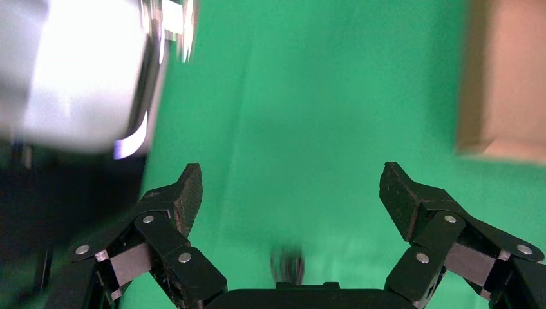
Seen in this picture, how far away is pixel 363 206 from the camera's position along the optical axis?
0.35 m

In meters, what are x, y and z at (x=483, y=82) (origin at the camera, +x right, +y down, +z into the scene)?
(0.256, -0.092, 0.340)

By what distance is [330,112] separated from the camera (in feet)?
1.14

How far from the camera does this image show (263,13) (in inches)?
13.57

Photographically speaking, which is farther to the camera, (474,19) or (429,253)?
(474,19)

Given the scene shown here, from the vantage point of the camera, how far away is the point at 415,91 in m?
0.35

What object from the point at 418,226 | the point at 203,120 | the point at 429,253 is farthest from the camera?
the point at 203,120

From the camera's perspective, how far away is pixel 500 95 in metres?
0.35

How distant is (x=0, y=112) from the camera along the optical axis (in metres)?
0.30

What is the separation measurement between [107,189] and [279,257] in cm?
21.7

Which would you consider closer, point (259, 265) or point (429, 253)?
point (429, 253)

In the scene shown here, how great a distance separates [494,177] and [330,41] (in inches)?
10.73

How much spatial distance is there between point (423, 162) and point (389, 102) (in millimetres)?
88

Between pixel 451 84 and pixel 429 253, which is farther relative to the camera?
pixel 451 84

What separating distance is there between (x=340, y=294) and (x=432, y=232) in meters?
0.04

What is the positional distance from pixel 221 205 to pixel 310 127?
0.14 m

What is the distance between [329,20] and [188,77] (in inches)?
7.44

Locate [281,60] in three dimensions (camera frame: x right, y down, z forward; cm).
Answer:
(0.8, -12.0, 34.5)

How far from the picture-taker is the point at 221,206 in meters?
0.34

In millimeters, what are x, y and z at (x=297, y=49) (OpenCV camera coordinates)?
(28, -133, 347)

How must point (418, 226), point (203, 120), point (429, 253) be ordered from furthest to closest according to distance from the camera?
point (203, 120) > point (418, 226) > point (429, 253)

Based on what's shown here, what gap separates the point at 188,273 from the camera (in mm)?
75

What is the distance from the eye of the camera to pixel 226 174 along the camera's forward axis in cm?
33.8
